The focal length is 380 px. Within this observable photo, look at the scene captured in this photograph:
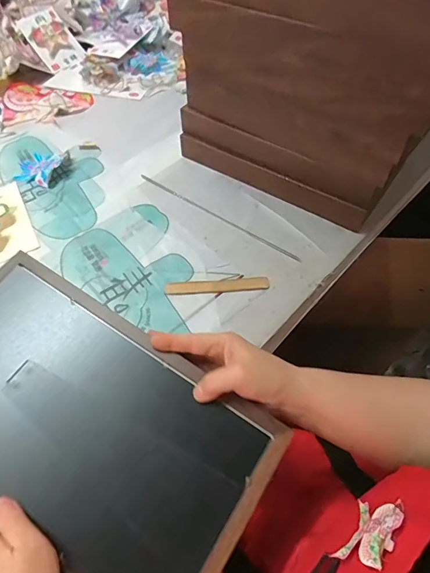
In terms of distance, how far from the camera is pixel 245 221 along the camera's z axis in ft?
2.02

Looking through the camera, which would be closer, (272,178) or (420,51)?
(420,51)

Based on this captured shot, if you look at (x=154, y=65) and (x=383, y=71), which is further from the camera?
(x=154, y=65)

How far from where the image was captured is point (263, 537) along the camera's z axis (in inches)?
18.31

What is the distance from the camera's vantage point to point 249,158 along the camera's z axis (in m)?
0.63

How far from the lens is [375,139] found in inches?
18.67

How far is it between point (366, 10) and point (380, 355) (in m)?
0.96

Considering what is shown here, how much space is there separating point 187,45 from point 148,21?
561 millimetres

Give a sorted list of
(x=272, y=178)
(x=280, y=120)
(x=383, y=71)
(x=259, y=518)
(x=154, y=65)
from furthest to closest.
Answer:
(x=154, y=65) → (x=272, y=178) → (x=280, y=120) → (x=259, y=518) → (x=383, y=71)

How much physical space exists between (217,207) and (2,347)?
1.271 ft

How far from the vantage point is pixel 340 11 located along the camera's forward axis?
1.496 ft

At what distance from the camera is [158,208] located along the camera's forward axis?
0.65m

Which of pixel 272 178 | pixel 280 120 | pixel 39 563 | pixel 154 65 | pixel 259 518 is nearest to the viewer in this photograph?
pixel 39 563

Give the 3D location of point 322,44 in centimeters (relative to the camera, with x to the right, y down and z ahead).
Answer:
(11.5, -25.8, 41.0)

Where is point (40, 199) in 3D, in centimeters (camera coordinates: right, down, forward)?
(-30.1, -15.0, 66.1)

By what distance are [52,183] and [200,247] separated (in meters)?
0.32

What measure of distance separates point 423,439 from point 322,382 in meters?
0.10

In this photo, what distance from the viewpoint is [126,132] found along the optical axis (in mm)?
773

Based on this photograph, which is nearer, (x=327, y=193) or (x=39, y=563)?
(x=39, y=563)

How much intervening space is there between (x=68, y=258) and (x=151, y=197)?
17.5cm

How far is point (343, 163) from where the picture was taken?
53.2 centimetres

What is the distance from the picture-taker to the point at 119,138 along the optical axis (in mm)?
762

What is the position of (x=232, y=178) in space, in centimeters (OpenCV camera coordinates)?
(3.1, -18.9, 67.4)
